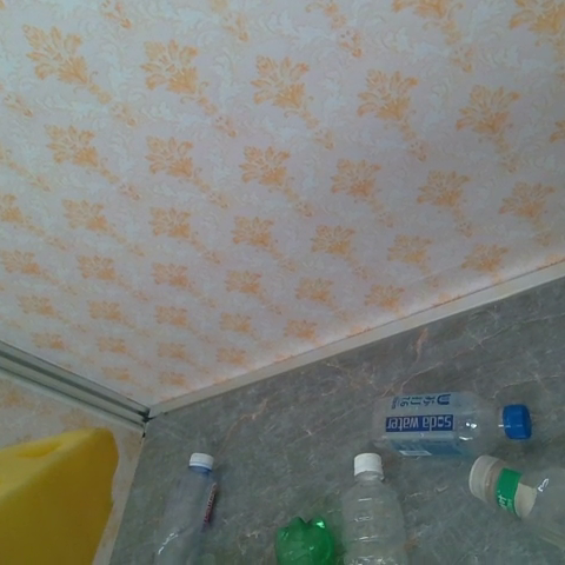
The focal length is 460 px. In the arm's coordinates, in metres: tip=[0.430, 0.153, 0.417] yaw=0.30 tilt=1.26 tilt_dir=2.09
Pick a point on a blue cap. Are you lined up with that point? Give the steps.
Blue cap: pixel (517, 423)
Going straight down, the gripper lands: right of the image
Gap right in the image ≈ -0.047 m
Gap up in the image ≈ 0.154 m
Image right, in the arm's axes = (cos(yaw), sin(yaw)) = (cos(0.30), sin(0.30)) = (0.955, 0.296)
Image up, in the arm's axes = (-sin(yaw), cos(yaw)) = (-0.296, 0.955)
Move = gap right × image right + gap up × image up = -0.047 × (0.955, 0.296) + 0.154 × (-0.296, 0.955) = (-0.090, 0.133) m
New position = tip + move = (0.430, 0.153) + (-0.090, 0.133) = (0.340, 0.286) m
Length of the move = √((-0.090)² + 0.133²) = 0.161 m
Lined up (within 0.02 m)? 0.161 ≥ 0.02, so no
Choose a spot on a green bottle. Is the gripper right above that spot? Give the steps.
Green bottle: pixel (303, 542)
Going straight down, the gripper lands: right of the image
Gap right in the image ≈ -0.286 m
Gap up in the image ≈ 0.081 m
Image right, in the arm's axes = (cos(yaw), sin(yaw)) = (cos(0.30), sin(0.30)) = (0.955, 0.296)
Image up, in the arm's axes = (-sin(yaw), cos(yaw)) = (-0.296, 0.955)
Move = gap right × image right + gap up × image up = -0.286 × (0.955, 0.296) + 0.081 × (-0.296, 0.955) = (-0.297, -0.007) m
New position = tip + move = (0.430, 0.153) + (-0.297, -0.007) = (0.133, 0.146) m
Length of the move = √((-0.297)² + (-0.007)²) = 0.297 m
Lined up (within 0.02 m)? 0.297 ≥ 0.02, so no
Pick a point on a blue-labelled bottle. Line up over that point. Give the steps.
Blue-labelled bottle: pixel (439, 423)
Going straight down, the gripper lands: right of the image
Gap right in the image ≈ -0.117 m
Gap up in the image ≈ 0.166 m
Image right, in the arm's axes = (cos(yaw), sin(yaw)) = (cos(0.30), sin(0.30)) = (0.955, 0.296)
Image up, in the arm's axes = (-sin(yaw), cos(yaw)) = (-0.296, 0.955)
Move = gap right × image right + gap up × image up = -0.117 × (0.955, 0.296) + 0.166 × (-0.296, 0.955) = (-0.161, 0.124) m
New position = tip + move = (0.430, 0.153) + (-0.161, 0.124) = (0.269, 0.277) m
Length of the move = √((-0.161)² + 0.124²) = 0.203 m
Lined up before the move (within 0.02 m)? 0.203 ≥ 0.02, so no
